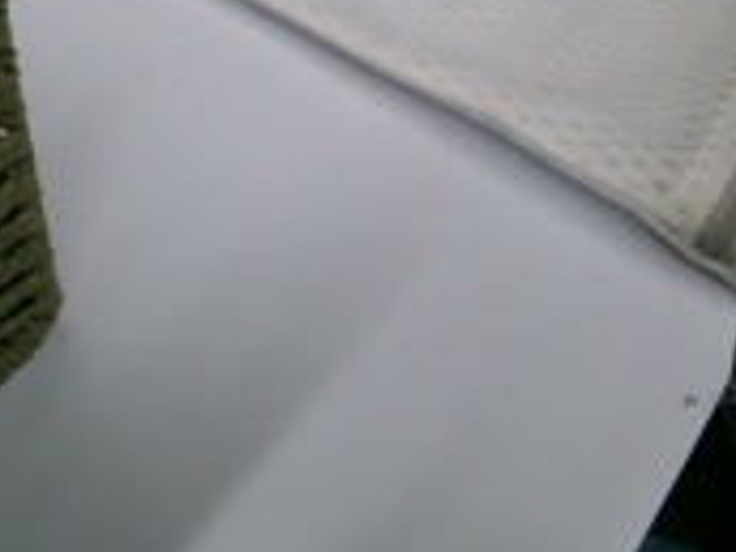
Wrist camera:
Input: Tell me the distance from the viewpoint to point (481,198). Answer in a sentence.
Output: From the lens, point (481,198) is about 10.2 inches away.
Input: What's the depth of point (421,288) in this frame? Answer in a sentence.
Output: Measured from the camera, point (421,288) is 9.5 inches away.
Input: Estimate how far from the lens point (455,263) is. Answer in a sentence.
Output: Along the camera's viewing axis, point (455,263) is 9.7 inches out.
